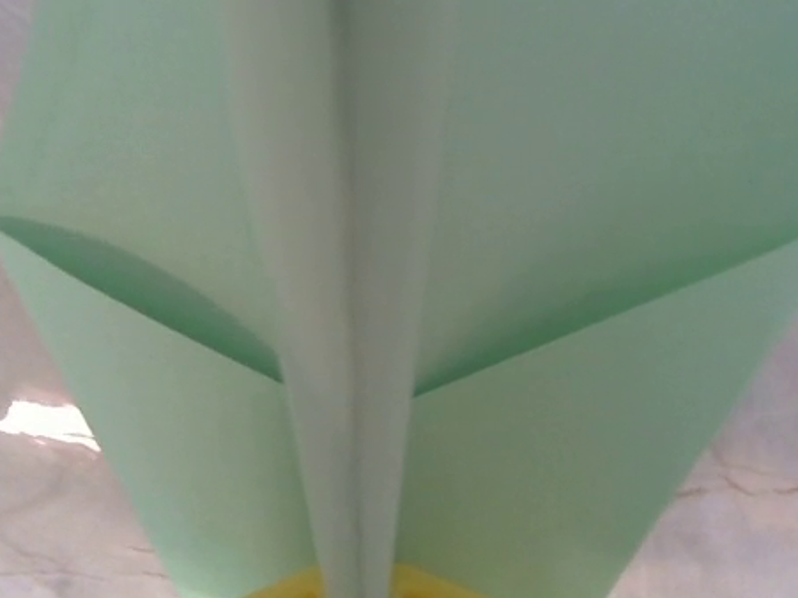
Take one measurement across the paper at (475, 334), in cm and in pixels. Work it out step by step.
Physical size ~ 9.5 cm
Endpoints: (41, 334), (777, 334)
Size in the image = 777 - 41 = 736 px
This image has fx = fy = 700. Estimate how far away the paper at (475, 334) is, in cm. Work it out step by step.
Distance = focal length * physical size / size in the image = 700 * 9.5 / 736 = 9.0 cm
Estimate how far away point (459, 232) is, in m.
0.085
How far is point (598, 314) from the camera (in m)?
0.088
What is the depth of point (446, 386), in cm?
9.2
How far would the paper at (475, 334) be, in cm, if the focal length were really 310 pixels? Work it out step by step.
Distance = focal length * physical size / size in the image = 310 * 9.5 / 736 = 4.0 cm
